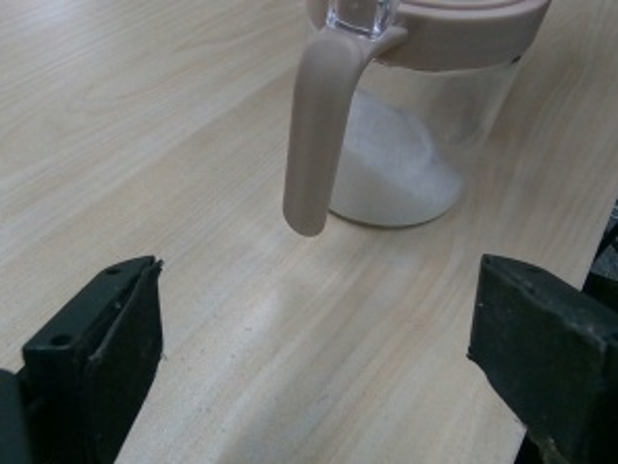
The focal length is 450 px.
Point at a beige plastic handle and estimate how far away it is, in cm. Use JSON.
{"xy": [340, 53], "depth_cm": 12.5}
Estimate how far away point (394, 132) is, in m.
0.171
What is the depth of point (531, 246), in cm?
20.0
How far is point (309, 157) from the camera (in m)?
0.145
